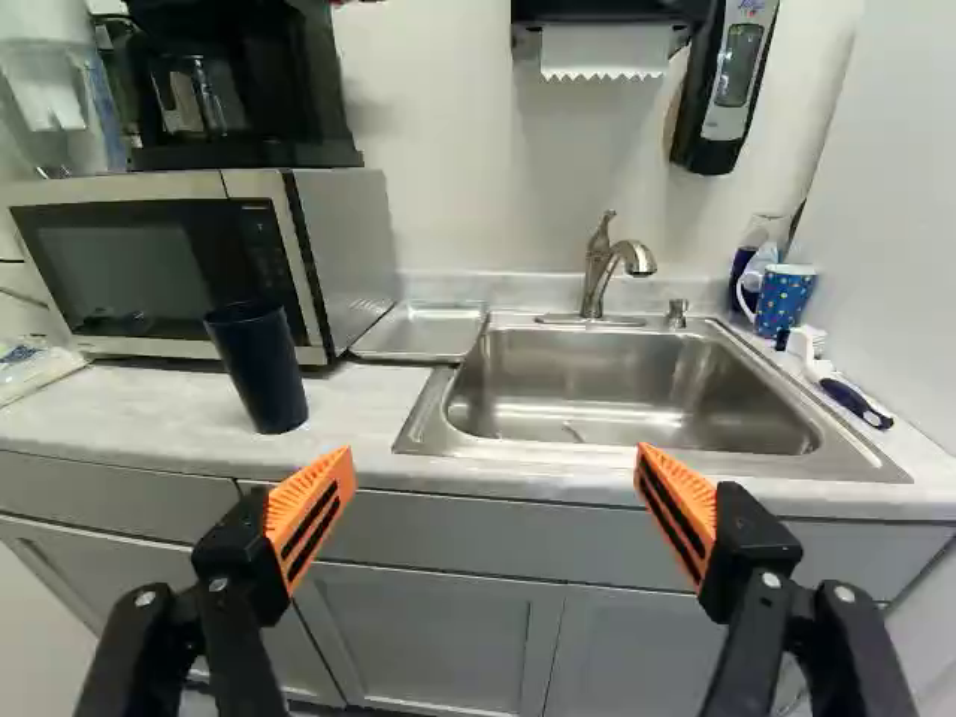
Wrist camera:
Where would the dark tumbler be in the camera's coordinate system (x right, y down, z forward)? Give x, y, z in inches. (-11.1, -1.8, 16.3)
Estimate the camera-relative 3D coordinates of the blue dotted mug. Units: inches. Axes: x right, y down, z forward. (22.7, -6.8, 27.0)
